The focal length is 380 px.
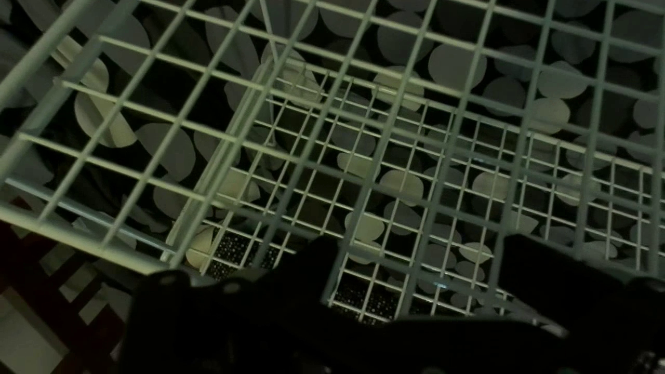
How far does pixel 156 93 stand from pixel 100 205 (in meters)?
0.27

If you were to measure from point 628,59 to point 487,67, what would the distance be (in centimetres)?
11.4

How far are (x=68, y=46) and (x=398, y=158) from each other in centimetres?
42.5

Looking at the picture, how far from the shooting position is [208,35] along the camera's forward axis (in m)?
0.43

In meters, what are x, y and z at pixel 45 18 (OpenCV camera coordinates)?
(-0.346, -0.203, 0.457)

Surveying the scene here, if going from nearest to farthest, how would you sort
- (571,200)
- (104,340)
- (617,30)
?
(617,30)
(571,200)
(104,340)

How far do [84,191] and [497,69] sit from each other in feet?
2.10

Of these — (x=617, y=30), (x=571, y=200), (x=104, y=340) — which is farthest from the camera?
(x=104, y=340)

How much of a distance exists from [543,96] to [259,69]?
29.5cm

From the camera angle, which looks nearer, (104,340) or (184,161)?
(184,161)

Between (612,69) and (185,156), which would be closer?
(612,69)

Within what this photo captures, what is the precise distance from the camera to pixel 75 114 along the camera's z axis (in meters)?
0.55

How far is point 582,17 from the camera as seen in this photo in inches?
12.56

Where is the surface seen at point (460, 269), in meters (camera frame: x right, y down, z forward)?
(0.173, 0.113, 0.527)

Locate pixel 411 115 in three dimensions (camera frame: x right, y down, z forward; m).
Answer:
(0.083, -0.078, 0.411)

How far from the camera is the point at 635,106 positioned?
1.140ft

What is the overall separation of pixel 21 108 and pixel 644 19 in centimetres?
70.0

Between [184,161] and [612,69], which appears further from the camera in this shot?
[184,161]

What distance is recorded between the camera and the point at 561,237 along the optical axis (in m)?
0.47

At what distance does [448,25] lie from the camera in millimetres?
353

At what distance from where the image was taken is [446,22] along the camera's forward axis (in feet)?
1.15

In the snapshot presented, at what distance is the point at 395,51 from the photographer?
0.38 meters

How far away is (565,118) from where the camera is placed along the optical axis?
372 mm
